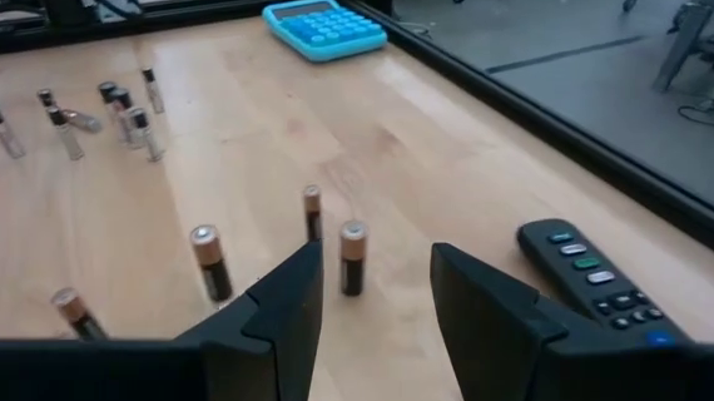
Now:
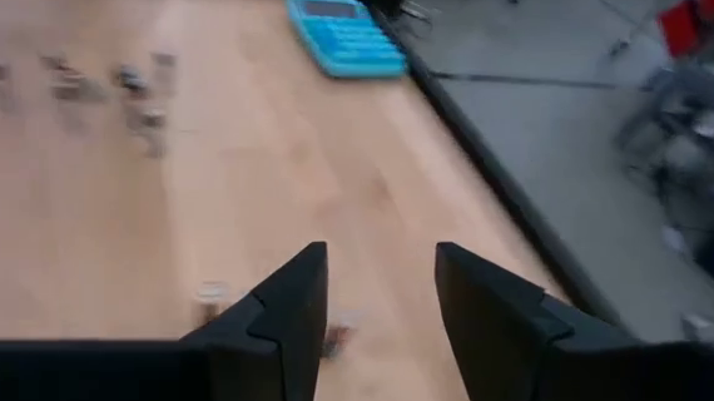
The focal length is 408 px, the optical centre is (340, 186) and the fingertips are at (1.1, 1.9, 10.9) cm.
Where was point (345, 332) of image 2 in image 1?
[371, 267]
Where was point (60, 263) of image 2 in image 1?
[70, 260]
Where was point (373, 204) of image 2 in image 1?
[382, 152]
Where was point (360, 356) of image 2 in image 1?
[392, 287]
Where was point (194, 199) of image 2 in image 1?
[196, 186]
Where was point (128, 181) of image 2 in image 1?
[131, 183]
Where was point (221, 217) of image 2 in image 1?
[223, 195]
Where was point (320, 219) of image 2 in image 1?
[325, 176]
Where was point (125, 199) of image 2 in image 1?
[130, 199]
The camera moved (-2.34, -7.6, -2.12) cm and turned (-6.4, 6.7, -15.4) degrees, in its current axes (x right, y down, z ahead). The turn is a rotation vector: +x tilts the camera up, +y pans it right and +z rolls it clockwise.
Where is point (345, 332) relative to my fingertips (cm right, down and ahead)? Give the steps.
Match in image 1: (371, 267)
Lens distortion: small
Corrected for the turn = (371, 267) rotated by (6.4, -6.7, 15.4) degrees = (307, 220)
Disparity in y = 220 − 332 = -112 px
Pixels from centre = 220 − 186 = 34 px
Depth = (focal length × move down − pixels from centre × move ahead) ÷ disparity = (408 × (-7.6) − 34 × (-2.12)) ÷ (-112) = (-3100.8 − (-72.08)) ÷ (-112) = -3028.72 ÷ (-112) = 27.0 cm
Right of the camera = (x − centre x) × depth ÷ focal length = (345 − 340) × 27.0 ÷ 408 = 0.3 cm
Down from the camera = (y − centre y) × depth ÷ focal length = (332 − 186) × 27.0 ÷ 408 = 9.7 cm
From the fingertips = (right, down, depth) − fingertips = (0.3, 9.7, 27.0) − (1.1, 1.9, 10.9) = (-0.8, 7.8, 16.1) cm
Between the fingers? no
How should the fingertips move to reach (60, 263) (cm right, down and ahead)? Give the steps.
Match in image 1: (70, 260)
Lens distortion: small
Corrected for the turn = (70, 260) rotated by (6.4, -6.7, 15.4) degrees = (-8, 132)
Disparity in y = 132 − 263 = -131 px
Pixels from centre = 132 − 186 = -54 px
Depth = (focal length × move down − pixels from centre × move ahead) ÷ disparity = (408 × (-7.6) − (-54) × (-2.12)) ÷ (-131) = (-3100.8 − 114.48) ÷ (-131) = -3215.28 ÷ (-131) = 24.5 cm
Right of the camera ≈ -17.0 cm
Down from the camera ≈ 4.7 cm
From the fingertips = (right, down, depth) − fingertips = (-17.0, 4.7, 24.5) − (1.1, 1.9, 10.9) = (-18.1, 2.8, 13.6) cm
Between the fingers? no
